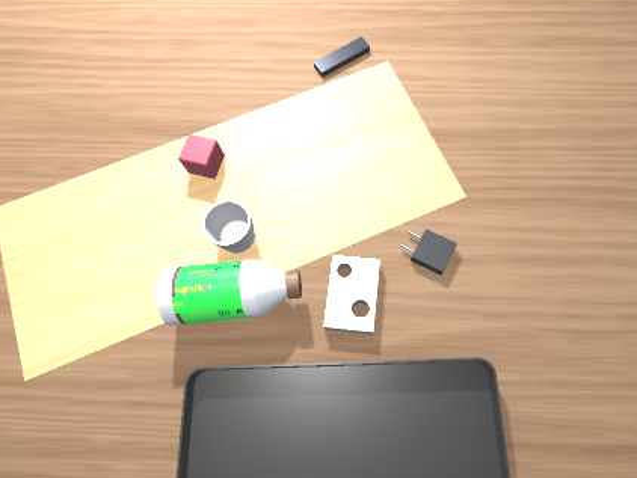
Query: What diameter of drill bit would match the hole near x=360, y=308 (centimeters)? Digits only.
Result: 2.0
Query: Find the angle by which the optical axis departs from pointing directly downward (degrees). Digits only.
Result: 22
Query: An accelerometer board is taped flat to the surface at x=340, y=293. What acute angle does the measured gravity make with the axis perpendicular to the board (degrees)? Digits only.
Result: 0
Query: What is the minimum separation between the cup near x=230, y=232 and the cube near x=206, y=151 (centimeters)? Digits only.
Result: 5.8
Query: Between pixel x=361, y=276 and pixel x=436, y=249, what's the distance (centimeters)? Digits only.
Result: 9.1
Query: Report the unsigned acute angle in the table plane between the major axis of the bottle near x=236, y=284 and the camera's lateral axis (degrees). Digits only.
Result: 4
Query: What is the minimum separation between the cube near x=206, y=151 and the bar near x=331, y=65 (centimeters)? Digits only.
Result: 16.9
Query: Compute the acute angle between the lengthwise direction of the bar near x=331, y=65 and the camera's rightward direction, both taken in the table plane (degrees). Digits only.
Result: 32
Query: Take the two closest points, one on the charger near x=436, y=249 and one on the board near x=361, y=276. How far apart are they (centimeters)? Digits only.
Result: 3.0
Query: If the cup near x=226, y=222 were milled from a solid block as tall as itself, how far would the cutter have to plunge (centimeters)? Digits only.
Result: 4.0
